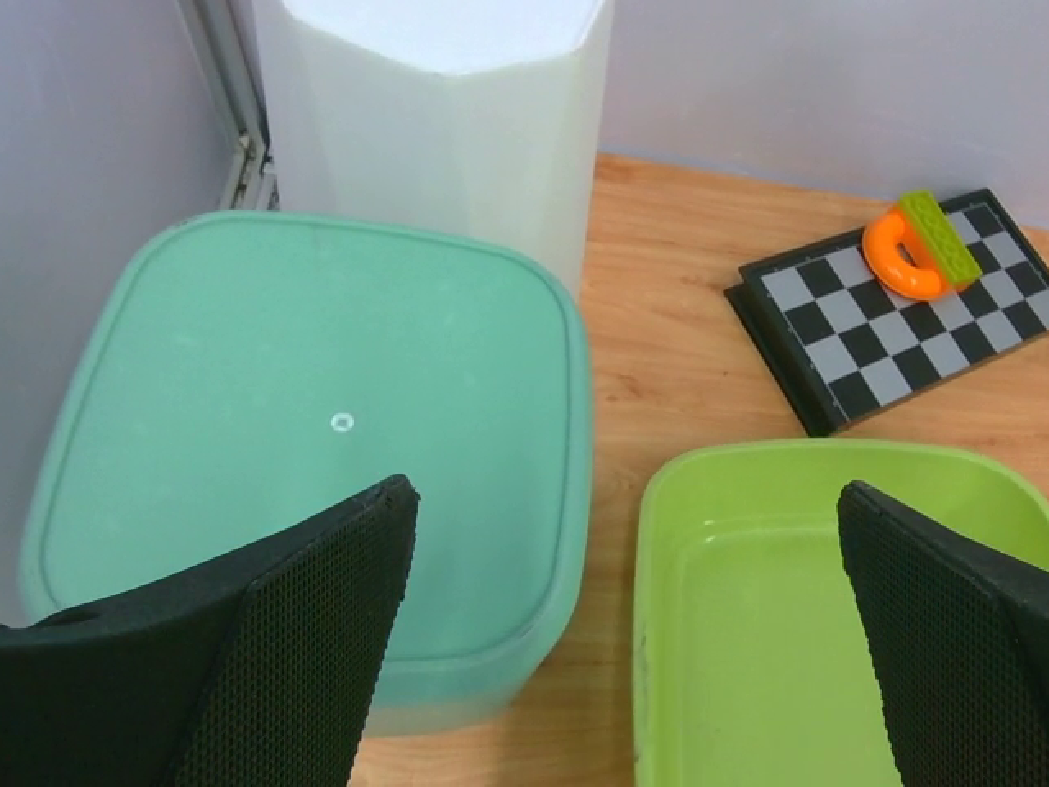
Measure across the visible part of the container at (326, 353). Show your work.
Actual size ≈ 18.0 cm
Opposite edges: (77, 370), (583, 541)
Size in the image = sqrt((583 - 77)^2 + (541 - 370)^2) = 534 px
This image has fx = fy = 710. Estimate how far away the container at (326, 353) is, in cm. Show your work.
Distance = focal length * actual size / size in the image = 710 * 18.0 / 534 = 23.9 cm
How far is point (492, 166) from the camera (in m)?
0.331
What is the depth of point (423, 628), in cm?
22.4
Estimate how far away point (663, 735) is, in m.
0.464
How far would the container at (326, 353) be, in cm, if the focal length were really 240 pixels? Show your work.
Distance = focal length * actual size / size in the image = 240 * 18.0 / 534 = 8.1 cm
